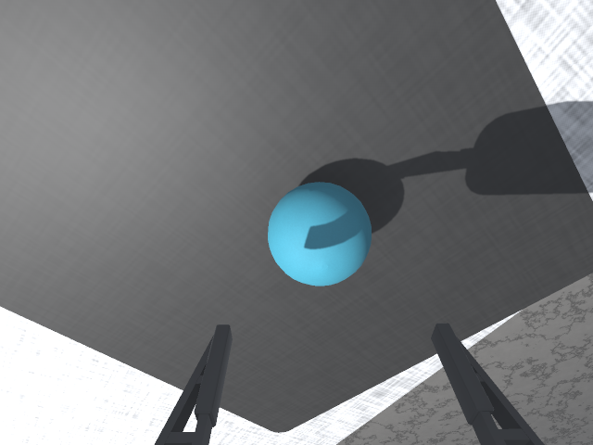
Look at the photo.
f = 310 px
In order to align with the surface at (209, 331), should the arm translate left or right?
left
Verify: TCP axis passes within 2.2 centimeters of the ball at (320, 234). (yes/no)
yes
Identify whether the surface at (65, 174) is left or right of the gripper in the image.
left
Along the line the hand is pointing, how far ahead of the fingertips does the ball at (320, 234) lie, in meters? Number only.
0.06
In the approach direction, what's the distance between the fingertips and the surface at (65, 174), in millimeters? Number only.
113
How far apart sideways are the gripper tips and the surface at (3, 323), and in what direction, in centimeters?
left 28
